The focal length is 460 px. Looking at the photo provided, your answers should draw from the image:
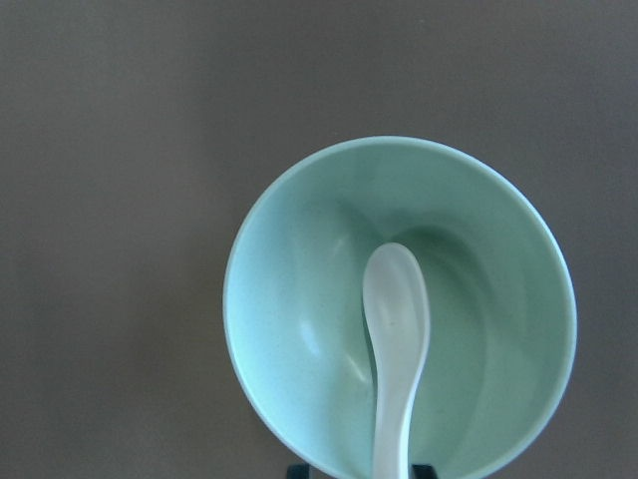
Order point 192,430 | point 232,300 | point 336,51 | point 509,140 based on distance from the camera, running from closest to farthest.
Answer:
point 232,300, point 509,140, point 336,51, point 192,430

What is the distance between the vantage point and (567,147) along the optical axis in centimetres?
20.2

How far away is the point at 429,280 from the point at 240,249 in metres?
0.088

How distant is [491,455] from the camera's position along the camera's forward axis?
6.44 inches

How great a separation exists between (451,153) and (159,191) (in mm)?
179

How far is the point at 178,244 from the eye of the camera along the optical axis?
271 mm

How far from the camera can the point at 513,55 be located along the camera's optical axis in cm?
20.9

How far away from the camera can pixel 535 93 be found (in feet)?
0.676

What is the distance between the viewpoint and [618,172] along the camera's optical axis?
0.642 ft

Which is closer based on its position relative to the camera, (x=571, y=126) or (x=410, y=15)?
(x=571, y=126)

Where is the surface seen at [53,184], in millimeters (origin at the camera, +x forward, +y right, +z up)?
(303, -176, 35)

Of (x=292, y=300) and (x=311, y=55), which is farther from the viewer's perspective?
(x=311, y=55)

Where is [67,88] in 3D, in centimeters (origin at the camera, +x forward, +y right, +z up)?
(29.8, -16.4, 9.7)

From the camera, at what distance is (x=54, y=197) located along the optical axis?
0.994 feet

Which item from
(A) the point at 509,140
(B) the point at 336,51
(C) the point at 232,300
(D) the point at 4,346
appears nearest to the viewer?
(C) the point at 232,300

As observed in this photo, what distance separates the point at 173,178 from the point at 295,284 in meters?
0.110

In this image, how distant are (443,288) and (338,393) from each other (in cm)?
6.7

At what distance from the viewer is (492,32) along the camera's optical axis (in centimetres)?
21.2

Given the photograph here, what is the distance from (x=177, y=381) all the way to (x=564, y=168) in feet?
0.768

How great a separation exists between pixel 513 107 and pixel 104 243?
0.246m

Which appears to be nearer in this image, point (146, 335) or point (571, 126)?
point (571, 126)

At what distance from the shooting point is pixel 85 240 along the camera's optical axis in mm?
295

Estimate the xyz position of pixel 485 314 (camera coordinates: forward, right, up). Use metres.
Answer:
(0.201, 0.072, -0.034)
